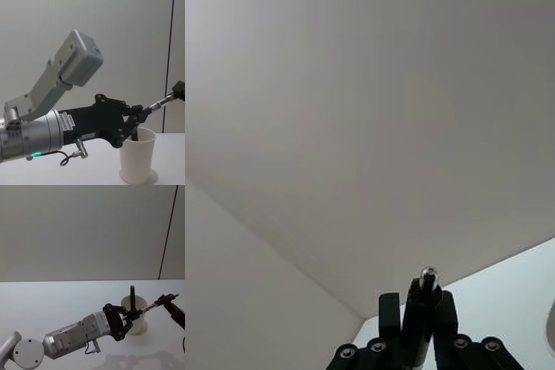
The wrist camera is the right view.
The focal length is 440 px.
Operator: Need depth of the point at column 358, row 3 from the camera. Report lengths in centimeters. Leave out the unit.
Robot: 50.5
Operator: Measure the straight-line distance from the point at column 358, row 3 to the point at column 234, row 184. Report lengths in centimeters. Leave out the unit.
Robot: 47.3
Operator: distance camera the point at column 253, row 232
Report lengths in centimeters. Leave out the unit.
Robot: 92.7
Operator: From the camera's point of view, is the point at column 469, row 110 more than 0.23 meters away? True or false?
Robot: True
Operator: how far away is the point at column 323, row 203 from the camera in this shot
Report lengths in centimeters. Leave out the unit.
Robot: 76.9
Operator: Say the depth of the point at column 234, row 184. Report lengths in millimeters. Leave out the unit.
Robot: 856
